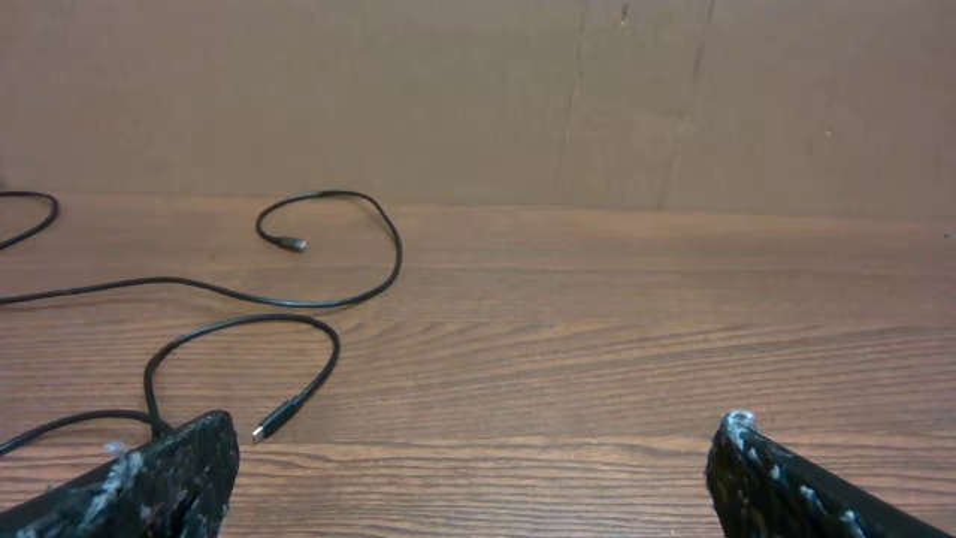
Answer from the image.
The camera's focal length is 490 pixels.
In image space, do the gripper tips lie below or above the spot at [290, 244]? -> below
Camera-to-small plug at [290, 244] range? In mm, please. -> 492 mm
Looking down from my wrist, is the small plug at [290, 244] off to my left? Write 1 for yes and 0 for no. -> 1
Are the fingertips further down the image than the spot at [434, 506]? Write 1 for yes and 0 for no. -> 0
